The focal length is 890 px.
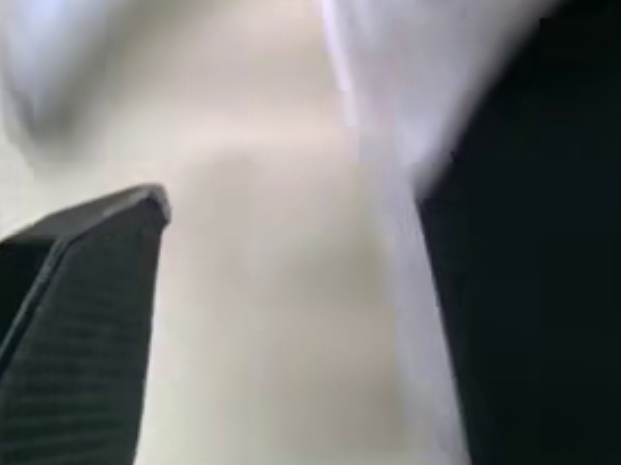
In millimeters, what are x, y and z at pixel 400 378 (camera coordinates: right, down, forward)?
(16, 25, 156)

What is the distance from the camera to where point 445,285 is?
0.521 feet

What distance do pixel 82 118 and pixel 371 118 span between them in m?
0.055

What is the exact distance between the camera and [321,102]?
168 mm

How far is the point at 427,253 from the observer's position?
0.529 ft

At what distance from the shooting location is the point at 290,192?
0.546 ft

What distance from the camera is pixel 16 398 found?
0.069m

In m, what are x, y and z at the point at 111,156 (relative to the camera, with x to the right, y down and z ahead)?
(-0.037, -0.015, 0.170)

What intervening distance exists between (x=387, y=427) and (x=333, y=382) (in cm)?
1.2

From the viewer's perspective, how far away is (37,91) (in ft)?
0.565

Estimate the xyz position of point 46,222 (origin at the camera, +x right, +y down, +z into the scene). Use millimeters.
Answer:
(-25, -1, 87)

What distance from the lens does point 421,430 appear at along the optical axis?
15.4 cm

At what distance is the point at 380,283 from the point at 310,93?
0.127ft

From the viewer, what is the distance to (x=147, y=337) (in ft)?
0.317

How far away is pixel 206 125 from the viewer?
17.0 centimetres
